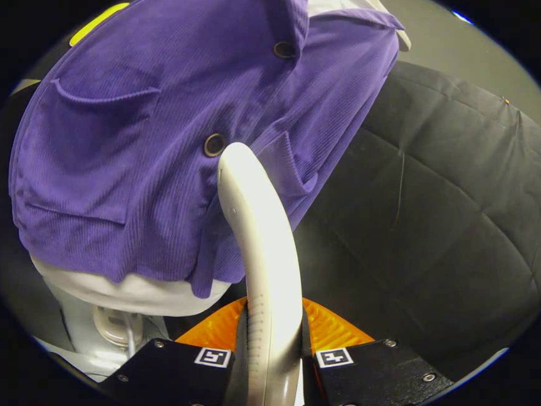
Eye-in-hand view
Judge whether the spot at [448, 169] lies more than 29 inches away from the camera.
1. No 2. Yes
1
Compare the depth of the spot at [328, 201] and the spot at [275, 318]. Which is farther?
1. the spot at [328, 201] 2. the spot at [275, 318]
1
Could you check if the spot at [371, 225] is closer to the camera than 40 inches?
1. No 2. Yes
2
How far into the scene is the spot at [339, 244], counting from the camera?
1. 22.7 inches 2. 10.5 inches 3. 7.2 inches 4. 15.5 inches
1
Tell me whether the spot at [373, 151] is closer to the camera than the spot at [425, 277].
1. No 2. Yes
1
